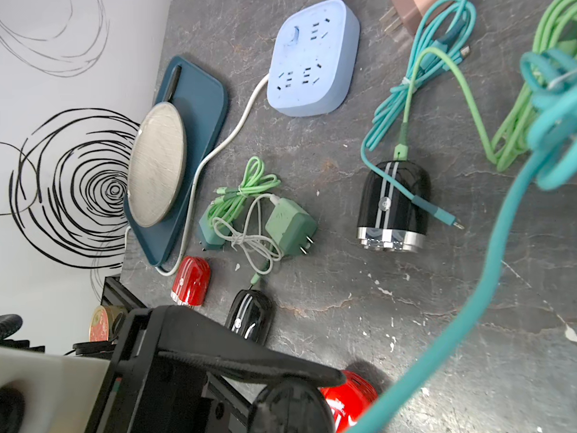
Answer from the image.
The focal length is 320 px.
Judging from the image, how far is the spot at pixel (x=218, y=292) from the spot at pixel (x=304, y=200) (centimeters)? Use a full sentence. The spot at pixel (x=304, y=200) lies at a distance from the spot at pixel (x=218, y=292) of about 18 centimetres.
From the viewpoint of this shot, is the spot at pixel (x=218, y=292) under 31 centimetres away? no
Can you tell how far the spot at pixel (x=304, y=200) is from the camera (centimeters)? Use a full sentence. The estimated depth of the spot at pixel (x=304, y=200) from the camera is 35 centimetres.
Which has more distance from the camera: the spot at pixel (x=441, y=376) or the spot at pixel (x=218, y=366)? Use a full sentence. Comparing how far the spot at pixel (x=218, y=366) and the spot at pixel (x=441, y=376) are from the camera, the farther is the spot at pixel (x=441, y=376).
